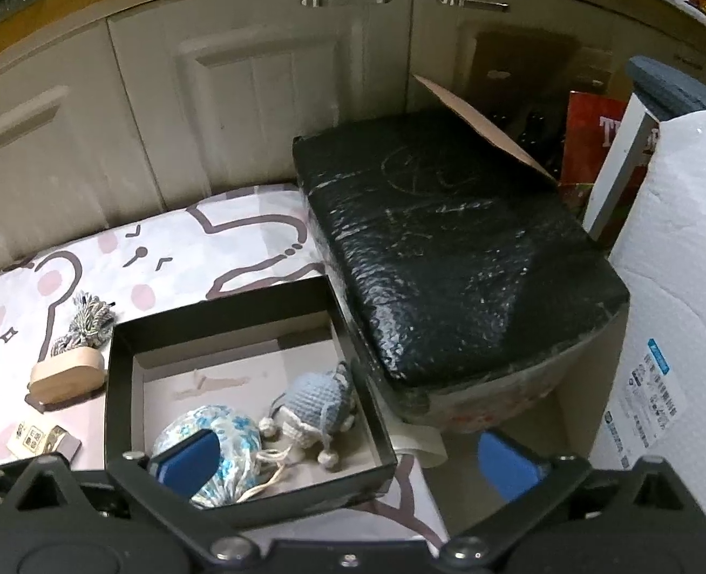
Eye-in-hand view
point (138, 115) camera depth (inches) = 16.1
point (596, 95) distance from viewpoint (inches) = 13.9
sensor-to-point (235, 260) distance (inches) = 17.7
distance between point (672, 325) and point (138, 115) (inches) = 23.3
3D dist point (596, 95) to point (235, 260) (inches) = 18.0
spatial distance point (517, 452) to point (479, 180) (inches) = 13.9
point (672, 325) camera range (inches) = 9.7
